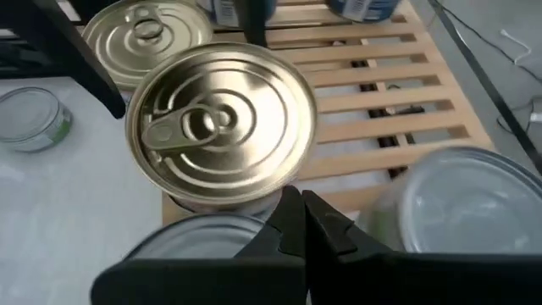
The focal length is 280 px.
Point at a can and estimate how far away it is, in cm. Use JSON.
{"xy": [221, 114], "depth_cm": 11.9}
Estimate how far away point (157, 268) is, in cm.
3.5
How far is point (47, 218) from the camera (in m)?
0.33
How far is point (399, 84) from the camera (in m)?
0.24
